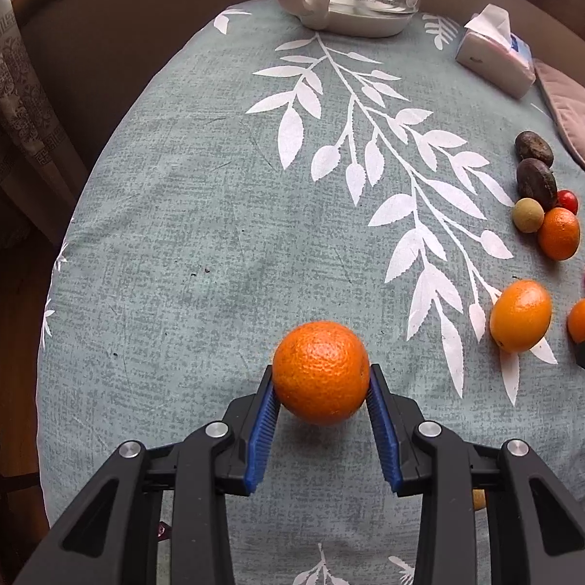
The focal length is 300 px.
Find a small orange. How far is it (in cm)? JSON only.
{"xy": [321, 361], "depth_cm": 9.9}
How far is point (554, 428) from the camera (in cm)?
14.7
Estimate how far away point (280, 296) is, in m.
0.15
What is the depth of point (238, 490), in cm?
6.4
